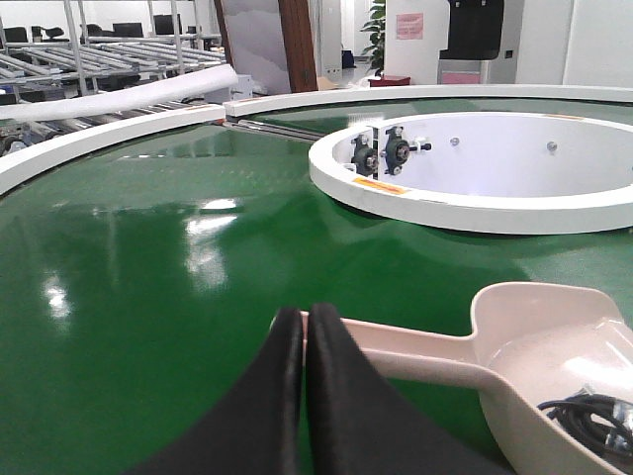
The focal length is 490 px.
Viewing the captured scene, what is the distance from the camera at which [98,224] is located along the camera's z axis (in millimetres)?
665

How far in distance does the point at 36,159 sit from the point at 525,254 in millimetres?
817

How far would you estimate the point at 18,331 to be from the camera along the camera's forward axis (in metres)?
0.434

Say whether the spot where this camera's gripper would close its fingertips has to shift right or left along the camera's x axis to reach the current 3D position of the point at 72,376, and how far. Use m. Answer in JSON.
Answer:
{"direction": "left", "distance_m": 0.174}

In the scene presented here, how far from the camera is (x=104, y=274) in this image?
0.526 metres

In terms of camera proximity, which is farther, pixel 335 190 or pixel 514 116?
pixel 514 116

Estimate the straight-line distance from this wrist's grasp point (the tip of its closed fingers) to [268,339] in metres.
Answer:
0.027

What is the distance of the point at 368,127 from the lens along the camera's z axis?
99.9 cm

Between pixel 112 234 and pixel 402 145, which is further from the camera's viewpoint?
pixel 402 145

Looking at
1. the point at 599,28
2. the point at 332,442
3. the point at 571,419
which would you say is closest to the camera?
the point at 332,442

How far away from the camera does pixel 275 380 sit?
0.082 meters

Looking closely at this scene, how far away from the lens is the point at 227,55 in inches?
88.02

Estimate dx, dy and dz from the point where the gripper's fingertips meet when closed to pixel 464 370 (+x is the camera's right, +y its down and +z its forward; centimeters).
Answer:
(8.5, 5.2, 13.9)

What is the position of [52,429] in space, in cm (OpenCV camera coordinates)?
(-16.4, 14.1, 32.4)

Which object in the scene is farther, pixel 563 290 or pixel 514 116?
pixel 514 116

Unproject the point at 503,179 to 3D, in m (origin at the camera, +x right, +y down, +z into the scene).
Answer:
(0.447, -0.081, 1.089)

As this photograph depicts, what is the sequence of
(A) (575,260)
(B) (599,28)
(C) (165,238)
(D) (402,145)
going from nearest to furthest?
(A) (575,260), (C) (165,238), (D) (402,145), (B) (599,28)

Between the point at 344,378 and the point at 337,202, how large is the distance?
0.617m

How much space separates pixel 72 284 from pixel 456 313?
380mm

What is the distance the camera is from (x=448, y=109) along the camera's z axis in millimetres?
1391

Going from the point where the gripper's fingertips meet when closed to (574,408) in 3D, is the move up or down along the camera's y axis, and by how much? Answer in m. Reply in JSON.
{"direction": "down", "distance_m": 0.083}

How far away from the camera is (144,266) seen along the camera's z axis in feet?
1.770

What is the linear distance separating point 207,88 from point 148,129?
2.037 ft

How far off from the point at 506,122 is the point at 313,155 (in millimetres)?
513

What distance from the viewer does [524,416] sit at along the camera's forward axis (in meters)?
0.245

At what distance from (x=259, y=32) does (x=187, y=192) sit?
1.425 meters

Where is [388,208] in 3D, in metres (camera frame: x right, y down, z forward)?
(0.109, -0.010, 0.620)
